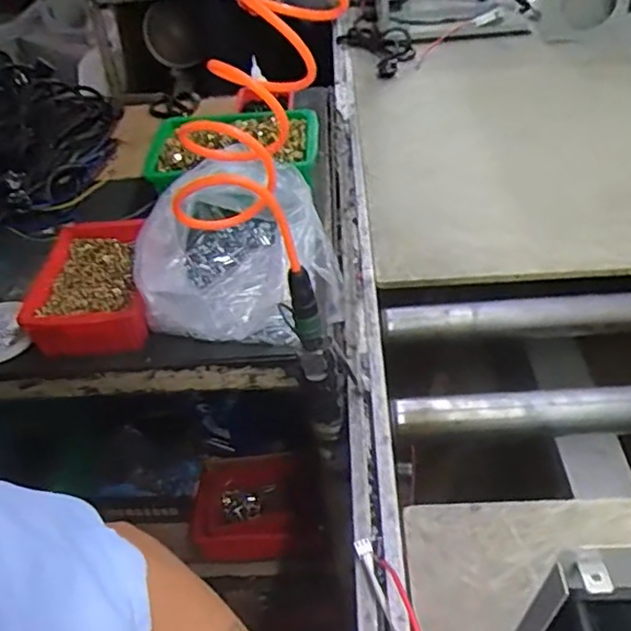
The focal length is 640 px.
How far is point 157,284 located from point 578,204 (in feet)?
1.91

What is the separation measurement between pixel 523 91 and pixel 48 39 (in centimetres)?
169.8

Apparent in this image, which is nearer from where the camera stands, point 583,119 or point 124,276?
point 124,276

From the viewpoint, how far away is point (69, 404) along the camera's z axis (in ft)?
3.17

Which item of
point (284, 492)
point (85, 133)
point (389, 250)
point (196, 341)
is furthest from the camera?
point (85, 133)

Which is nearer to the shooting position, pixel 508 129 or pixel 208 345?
pixel 208 345

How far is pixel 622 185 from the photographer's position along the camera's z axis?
906 millimetres

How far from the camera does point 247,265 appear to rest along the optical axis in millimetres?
736

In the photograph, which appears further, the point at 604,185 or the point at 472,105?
the point at 472,105

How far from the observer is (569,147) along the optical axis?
3.260ft

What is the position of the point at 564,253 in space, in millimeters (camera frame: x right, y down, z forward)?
(322, -80, 820)

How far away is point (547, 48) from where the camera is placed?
1.39 m

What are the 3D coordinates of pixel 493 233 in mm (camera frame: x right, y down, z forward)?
(237, -109, 848)

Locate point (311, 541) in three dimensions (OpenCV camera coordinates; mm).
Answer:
(-6, 333, 935)

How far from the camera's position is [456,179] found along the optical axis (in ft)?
3.12

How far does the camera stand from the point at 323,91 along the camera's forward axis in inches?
47.49

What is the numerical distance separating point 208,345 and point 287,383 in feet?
0.33

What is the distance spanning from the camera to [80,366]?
703 millimetres

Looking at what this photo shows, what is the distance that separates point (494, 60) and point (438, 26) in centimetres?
21.2

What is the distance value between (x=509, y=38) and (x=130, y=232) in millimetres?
1046

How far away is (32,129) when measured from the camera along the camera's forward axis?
104.8 cm

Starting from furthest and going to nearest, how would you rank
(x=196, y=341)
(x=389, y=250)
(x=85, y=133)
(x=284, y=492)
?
(x=85, y=133), (x=284, y=492), (x=389, y=250), (x=196, y=341)

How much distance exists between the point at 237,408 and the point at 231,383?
342 millimetres
